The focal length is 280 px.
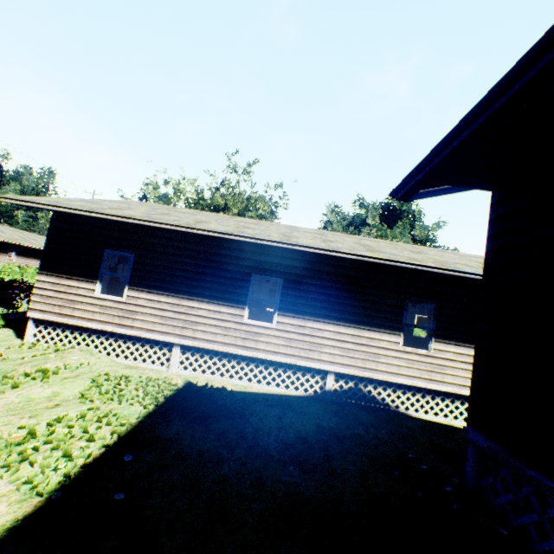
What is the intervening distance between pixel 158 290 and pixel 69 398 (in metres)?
5.05

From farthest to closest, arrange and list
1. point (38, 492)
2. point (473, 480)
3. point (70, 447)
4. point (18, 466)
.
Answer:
point (473, 480), point (70, 447), point (18, 466), point (38, 492)

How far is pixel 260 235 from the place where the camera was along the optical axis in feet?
28.1

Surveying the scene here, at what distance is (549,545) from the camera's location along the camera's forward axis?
266 cm

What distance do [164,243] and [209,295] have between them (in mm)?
2324

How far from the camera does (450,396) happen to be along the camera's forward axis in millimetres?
8695

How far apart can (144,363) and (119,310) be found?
1.94 metres

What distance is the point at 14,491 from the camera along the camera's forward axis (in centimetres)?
246

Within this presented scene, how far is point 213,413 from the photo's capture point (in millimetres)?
4672

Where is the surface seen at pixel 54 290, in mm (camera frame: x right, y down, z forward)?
(-7406, 446, 9203)

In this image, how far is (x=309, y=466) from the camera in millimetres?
3613

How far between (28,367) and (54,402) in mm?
1944

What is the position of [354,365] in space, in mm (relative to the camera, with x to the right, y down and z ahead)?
(2447, 2803, 8750)

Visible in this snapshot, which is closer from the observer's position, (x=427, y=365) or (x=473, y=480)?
(x=473, y=480)

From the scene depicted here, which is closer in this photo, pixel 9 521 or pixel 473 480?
pixel 9 521

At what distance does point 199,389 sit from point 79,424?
2.04 metres

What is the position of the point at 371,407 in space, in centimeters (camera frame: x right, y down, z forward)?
(298, 409, 870)

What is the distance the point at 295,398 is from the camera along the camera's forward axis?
27.5 feet

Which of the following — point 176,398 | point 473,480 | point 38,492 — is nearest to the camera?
point 38,492

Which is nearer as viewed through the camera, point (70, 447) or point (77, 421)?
point (70, 447)

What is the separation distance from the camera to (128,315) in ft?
29.8

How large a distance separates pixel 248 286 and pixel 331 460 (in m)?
5.91

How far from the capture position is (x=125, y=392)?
15.8 feet
